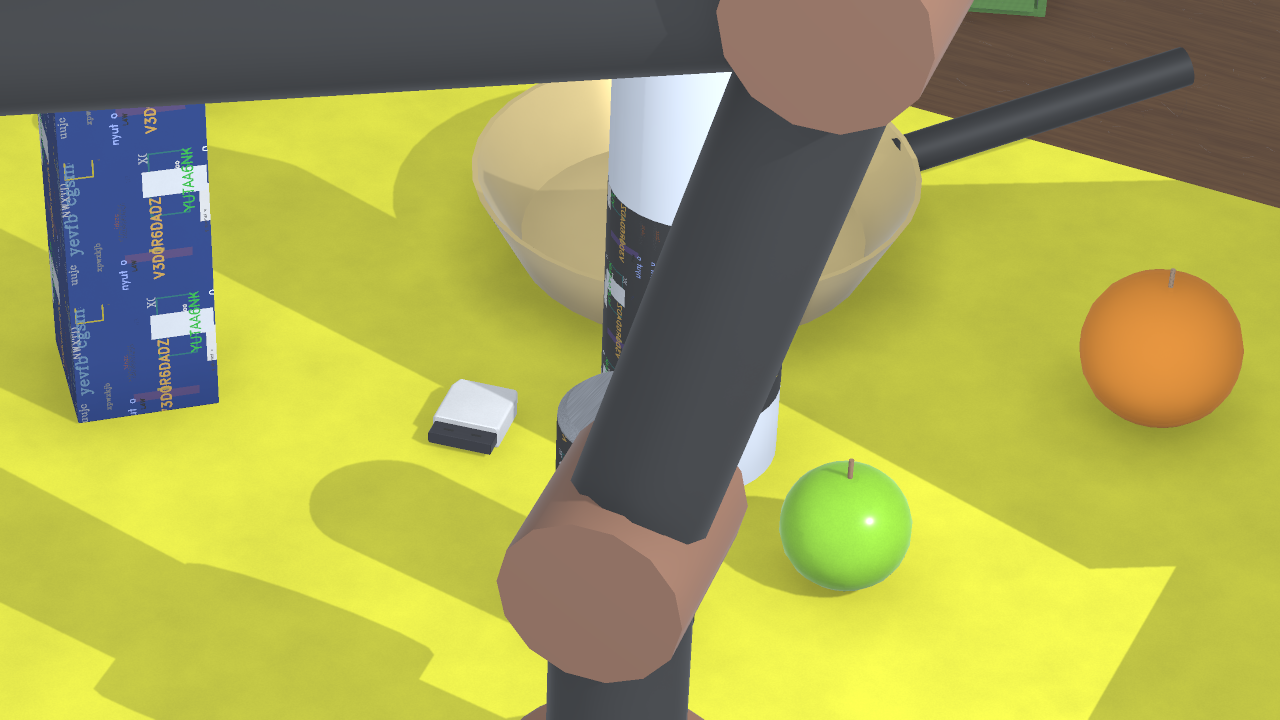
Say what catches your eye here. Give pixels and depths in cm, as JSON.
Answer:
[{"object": "box", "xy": [131, 258], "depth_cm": 162.6}]

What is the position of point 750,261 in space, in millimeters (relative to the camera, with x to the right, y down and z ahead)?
(40, -36, 1232)

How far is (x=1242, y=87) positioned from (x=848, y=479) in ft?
7.70

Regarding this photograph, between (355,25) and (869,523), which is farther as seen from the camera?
(869,523)

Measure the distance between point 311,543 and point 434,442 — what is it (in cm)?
9.5

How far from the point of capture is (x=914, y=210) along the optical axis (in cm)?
177.5

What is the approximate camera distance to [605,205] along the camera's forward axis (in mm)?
1844

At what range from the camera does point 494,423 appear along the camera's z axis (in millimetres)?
1666

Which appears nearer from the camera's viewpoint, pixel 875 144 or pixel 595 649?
pixel 875 144

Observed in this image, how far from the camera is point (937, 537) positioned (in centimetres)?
162.4

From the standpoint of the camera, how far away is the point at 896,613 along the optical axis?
157.7cm

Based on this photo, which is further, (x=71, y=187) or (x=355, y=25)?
(x=71, y=187)

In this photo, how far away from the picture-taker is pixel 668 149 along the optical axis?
153.2 centimetres

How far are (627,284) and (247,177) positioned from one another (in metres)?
0.35

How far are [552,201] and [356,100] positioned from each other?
15.6 cm

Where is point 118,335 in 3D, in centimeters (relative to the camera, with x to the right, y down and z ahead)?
(-25.4, -1.2, 165.0)

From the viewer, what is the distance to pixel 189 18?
47.98 inches

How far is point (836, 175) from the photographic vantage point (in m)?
1.21
